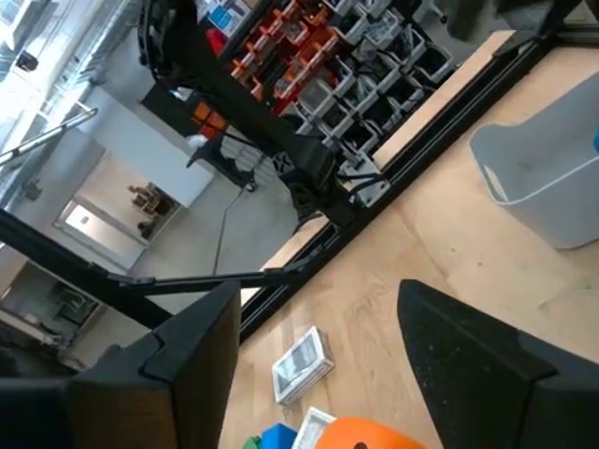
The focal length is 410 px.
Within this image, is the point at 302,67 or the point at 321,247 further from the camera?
the point at 302,67

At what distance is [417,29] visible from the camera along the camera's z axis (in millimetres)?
2047

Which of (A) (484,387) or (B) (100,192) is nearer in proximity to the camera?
(A) (484,387)

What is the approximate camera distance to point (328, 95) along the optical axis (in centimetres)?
214.0

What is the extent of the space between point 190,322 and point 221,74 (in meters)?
0.519

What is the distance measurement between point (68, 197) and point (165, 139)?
1407 mm

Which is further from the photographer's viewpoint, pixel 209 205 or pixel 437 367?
pixel 209 205

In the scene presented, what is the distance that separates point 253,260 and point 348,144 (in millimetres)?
1457

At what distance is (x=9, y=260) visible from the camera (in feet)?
14.743

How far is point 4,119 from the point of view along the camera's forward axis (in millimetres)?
3878

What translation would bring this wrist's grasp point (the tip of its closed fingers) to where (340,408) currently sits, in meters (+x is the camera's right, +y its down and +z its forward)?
(0.040, 0.186, 0.338)

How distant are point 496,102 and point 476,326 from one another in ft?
1.951

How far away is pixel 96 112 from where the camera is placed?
15.651 feet

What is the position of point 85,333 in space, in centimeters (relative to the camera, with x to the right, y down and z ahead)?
(-271.4, 138.5, 492.9)

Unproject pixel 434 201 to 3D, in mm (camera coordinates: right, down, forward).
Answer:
(181, -31, 551)

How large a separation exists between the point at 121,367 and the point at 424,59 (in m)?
2.333

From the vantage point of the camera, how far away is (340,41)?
2058mm

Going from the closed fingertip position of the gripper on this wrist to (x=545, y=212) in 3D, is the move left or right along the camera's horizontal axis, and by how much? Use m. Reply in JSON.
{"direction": "right", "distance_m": 0.191}

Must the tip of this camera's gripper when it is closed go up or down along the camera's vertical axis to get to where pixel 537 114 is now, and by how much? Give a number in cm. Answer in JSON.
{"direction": "up", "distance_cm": 12.9}

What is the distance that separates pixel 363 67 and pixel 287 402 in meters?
1.958

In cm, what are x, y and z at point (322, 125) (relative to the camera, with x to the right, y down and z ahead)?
(12.6, -55.0, 224.8)

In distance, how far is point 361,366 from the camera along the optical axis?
465 millimetres

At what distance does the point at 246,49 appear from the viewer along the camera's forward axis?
2.091m

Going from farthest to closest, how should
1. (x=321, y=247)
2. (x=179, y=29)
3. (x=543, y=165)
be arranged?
(x=321, y=247)
(x=179, y=29)
(x=543, y=165)

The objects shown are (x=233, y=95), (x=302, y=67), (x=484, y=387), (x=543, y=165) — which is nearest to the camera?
(x=484, y=387)

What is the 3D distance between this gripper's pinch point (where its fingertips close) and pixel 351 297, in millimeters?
466

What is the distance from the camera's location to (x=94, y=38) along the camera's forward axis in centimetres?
426.5
